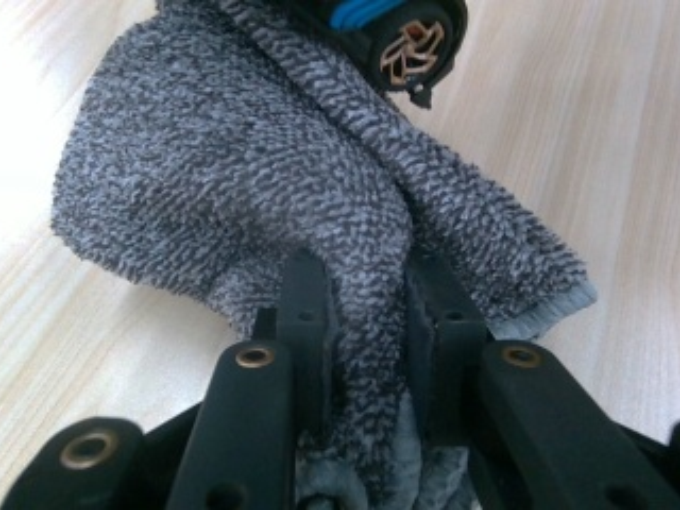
How far back from the lens is pixel (559, 107), in m? A rough figure will do. Just the number.
0.21
How far back from the lens is pixel (120, 360), in m? A rough figure will do. Just the number.
0.16
How far back from the lens is pixel (290, 315), in m? A rough figure will do. Just the number.
0.08
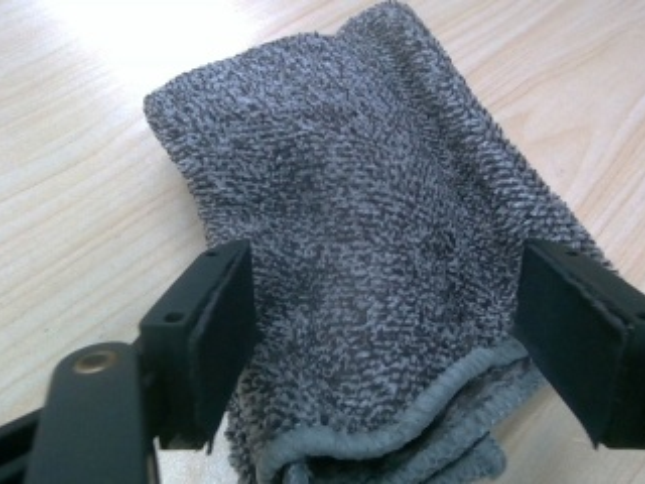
How far back from the lens is pixel (440, 299), in m? A rough figure will do. Just the number.
0.09
How far back from the lens is pixel (49, 228), in m? A rough figure will do. Just the number.
0.15
How far back from the lens is pixel (321, 218), in m? A rough figure will do. Just the number.
0.10
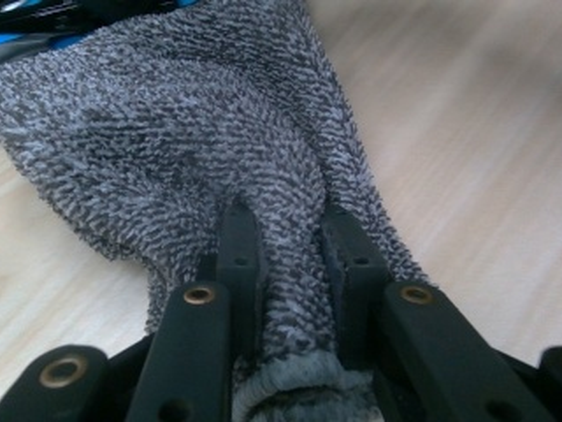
How far back from the lens is pixel (536, 46), in m? A rough figure will do. Just the number.
0.17
How far back from the lens is pixel (527, 94), in m? A rough figure will do. Just the number.
0.16
How far back from the lens is pixel (34, 53), in m? A rough figure will do. Just the number.
0.12
